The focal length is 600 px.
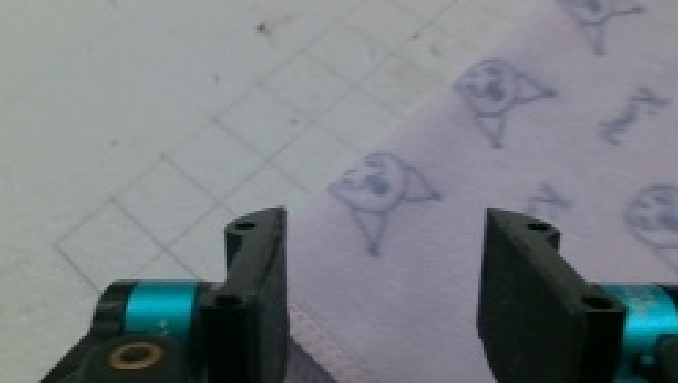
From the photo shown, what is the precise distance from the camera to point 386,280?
0.148m

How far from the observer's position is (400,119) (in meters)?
0.184

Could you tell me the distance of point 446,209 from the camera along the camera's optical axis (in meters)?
0.166

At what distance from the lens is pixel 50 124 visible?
18.2 centimetres

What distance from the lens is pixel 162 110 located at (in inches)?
7.30

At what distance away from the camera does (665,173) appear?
173 mm

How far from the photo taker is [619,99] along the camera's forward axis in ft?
0.620

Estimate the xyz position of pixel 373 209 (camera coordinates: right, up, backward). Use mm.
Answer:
(9, -5, -163)

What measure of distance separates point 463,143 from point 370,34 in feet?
0.179

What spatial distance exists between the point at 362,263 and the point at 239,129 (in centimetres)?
6.0

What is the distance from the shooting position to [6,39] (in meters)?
0.204

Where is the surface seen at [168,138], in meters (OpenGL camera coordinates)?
(-0.052, 0.016, -0.179)

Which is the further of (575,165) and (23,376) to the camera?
(575,165)

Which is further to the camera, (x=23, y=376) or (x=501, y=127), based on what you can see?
(x=501, y=127)

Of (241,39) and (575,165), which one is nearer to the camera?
(575,165)

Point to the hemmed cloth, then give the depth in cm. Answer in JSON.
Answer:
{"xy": [638, 149], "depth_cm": 17.9}

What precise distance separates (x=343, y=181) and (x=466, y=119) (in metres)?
0.044
